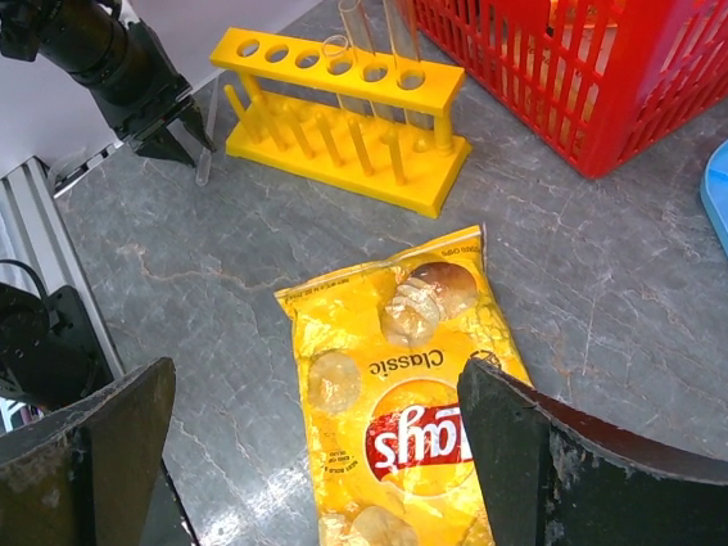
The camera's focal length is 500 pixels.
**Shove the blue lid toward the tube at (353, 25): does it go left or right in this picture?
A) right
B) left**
B)

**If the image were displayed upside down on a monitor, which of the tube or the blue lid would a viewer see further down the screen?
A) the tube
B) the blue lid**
A)

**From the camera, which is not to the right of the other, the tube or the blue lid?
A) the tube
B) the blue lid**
A)

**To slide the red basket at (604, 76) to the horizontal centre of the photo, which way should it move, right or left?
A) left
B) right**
A)

